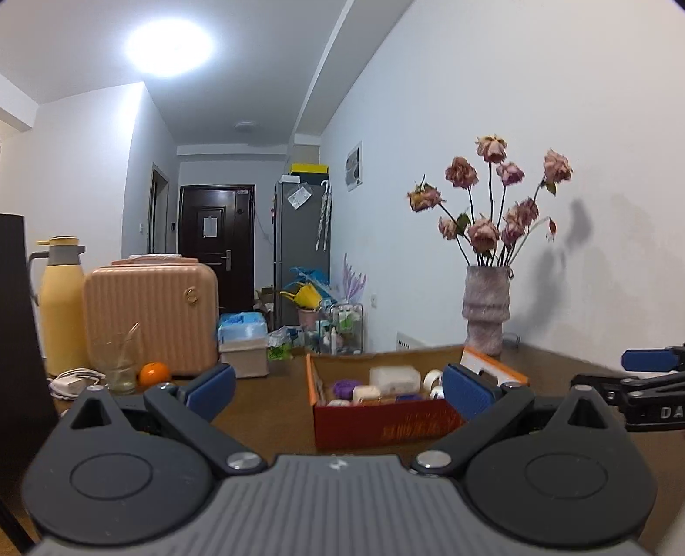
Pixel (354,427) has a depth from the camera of 38.3 centimeters.
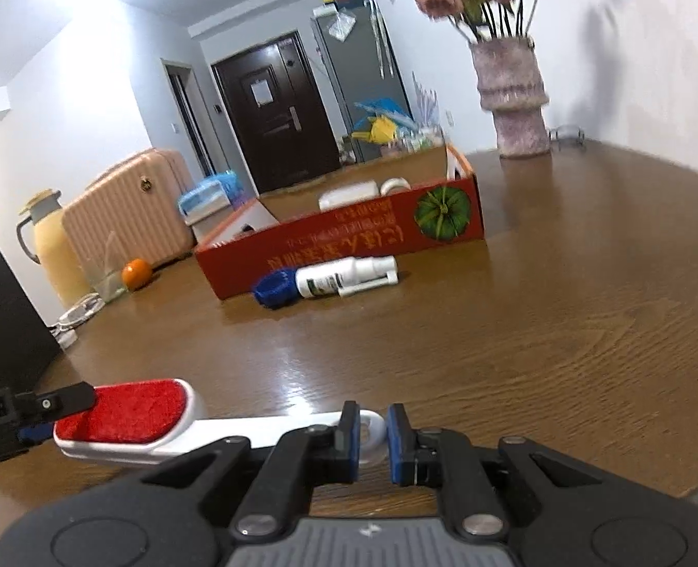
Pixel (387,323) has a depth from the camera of 30.5 centimeters.
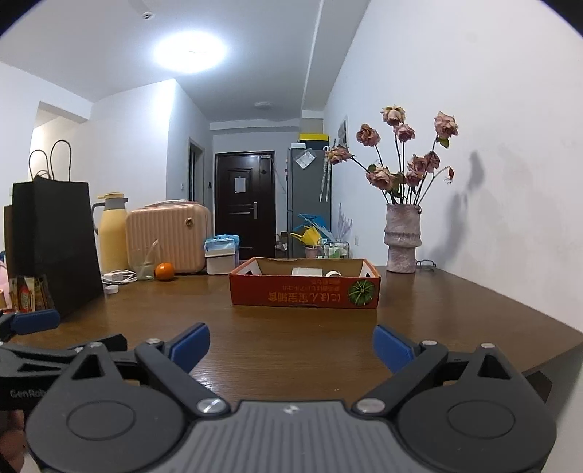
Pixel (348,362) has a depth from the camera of 36.0 centimeters.
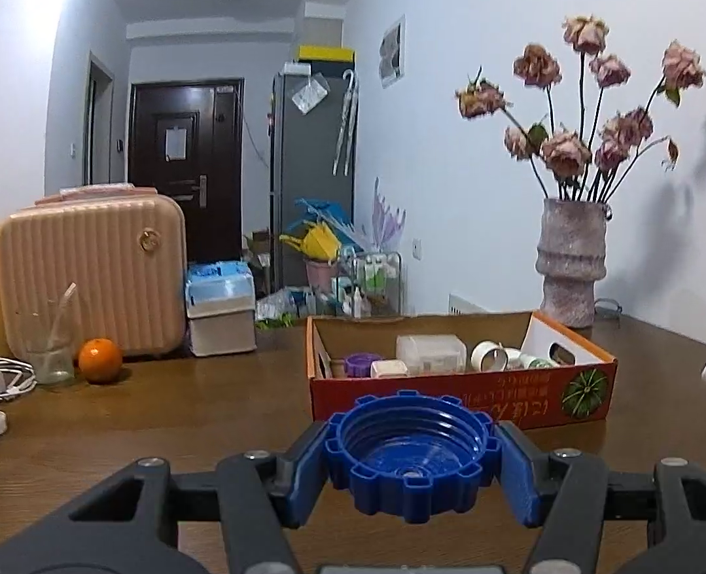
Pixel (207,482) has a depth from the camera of 9.8 centimeters.
